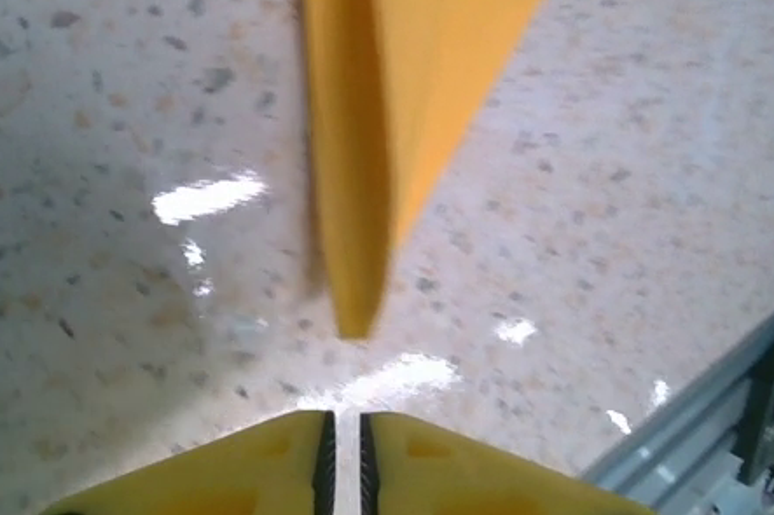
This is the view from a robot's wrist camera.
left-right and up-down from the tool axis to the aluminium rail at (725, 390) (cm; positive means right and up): (16, -13)
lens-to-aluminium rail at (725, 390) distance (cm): 28
